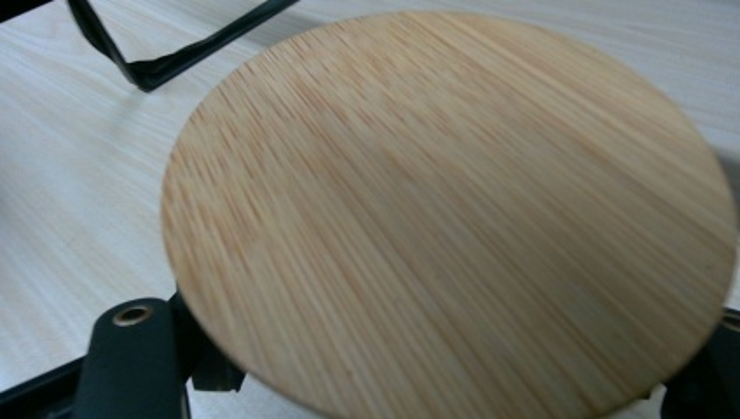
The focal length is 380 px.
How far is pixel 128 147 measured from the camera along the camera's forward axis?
0.189 meters

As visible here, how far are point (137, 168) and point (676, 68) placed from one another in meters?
0.275

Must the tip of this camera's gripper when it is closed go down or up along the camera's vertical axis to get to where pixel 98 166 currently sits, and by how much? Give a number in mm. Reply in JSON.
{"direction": "up", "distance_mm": 27}

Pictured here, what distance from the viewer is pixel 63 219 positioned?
16.4 centimetres

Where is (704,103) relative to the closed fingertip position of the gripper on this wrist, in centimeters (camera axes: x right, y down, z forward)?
(14.9, -5.6, 6.5)

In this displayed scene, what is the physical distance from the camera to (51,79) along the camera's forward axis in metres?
0.233

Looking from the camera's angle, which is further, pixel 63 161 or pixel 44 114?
pixel 44 114

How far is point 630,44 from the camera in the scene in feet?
0.691

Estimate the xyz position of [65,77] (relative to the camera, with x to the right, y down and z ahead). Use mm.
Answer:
(-188, -81, 232)

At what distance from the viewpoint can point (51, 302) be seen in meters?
0.140

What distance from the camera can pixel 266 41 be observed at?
0.240 metres

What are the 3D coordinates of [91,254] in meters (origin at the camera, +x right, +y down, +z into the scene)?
(-0.112, 0.018, 0.152)

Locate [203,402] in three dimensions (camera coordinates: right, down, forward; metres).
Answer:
(-0.047, 0.055, 0.107)

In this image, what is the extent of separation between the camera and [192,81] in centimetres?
21.9

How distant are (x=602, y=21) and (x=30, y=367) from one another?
320mm

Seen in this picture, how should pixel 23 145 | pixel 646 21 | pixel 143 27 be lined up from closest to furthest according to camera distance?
pixel 23 145 → pixel 646 21 → pixel 143 27

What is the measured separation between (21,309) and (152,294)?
49 millimetres

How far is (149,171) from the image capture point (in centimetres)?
17.8

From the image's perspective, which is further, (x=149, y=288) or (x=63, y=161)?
(x=63, y=161)

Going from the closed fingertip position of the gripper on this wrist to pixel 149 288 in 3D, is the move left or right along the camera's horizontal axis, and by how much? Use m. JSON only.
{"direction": "left", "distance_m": 0.091}

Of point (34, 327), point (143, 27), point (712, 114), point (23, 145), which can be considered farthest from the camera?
point (143, 27)

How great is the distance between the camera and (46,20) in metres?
0.281

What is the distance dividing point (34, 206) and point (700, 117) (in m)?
0.306

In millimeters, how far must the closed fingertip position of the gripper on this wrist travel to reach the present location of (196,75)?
177

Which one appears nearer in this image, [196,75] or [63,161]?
[63,161]

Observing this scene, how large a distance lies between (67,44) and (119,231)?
0.186 meters

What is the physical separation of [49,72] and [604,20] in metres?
0.345
